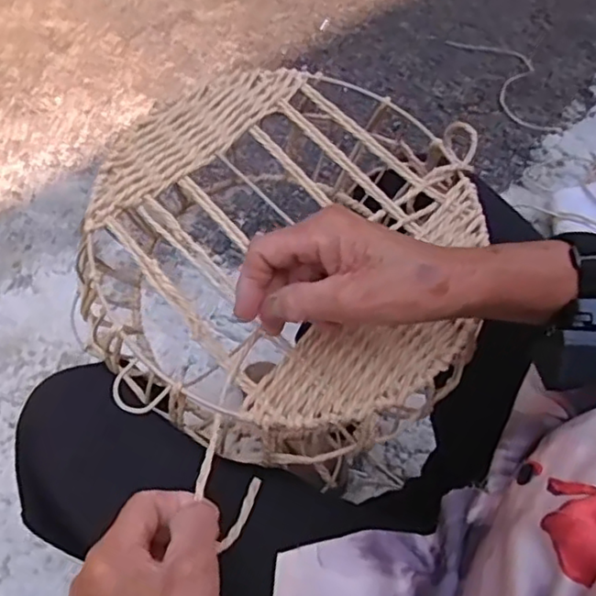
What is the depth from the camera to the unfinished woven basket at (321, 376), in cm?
45.8
